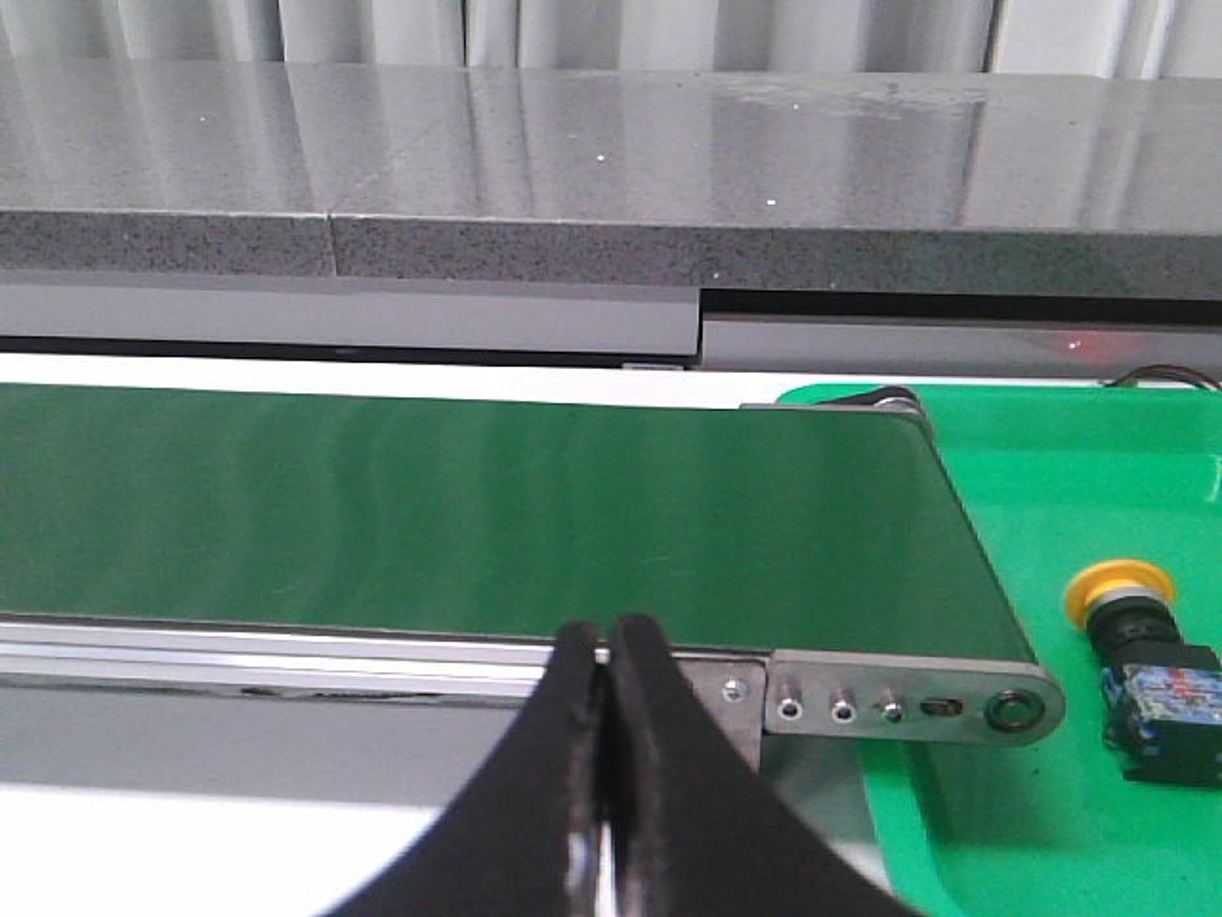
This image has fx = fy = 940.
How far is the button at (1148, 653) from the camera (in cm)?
34.4
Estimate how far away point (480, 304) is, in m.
0.591
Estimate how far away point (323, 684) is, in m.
0.280
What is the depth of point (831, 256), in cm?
55.3
